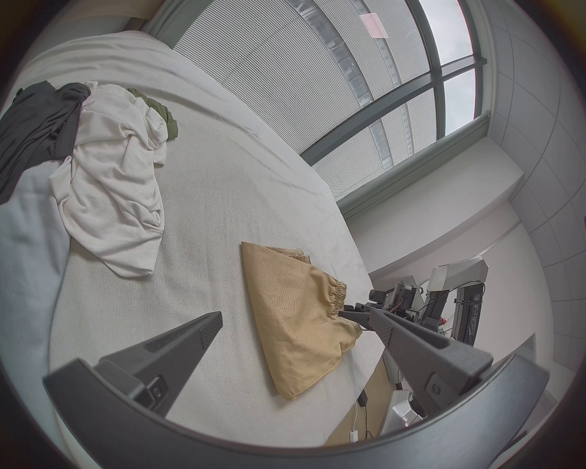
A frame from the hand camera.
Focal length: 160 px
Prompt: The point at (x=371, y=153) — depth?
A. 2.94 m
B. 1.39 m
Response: B.

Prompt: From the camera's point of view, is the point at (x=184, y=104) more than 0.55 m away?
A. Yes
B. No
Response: B.

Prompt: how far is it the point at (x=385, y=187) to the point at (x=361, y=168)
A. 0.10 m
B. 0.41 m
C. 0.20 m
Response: B.

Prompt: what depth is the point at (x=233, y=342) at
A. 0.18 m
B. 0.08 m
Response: A.

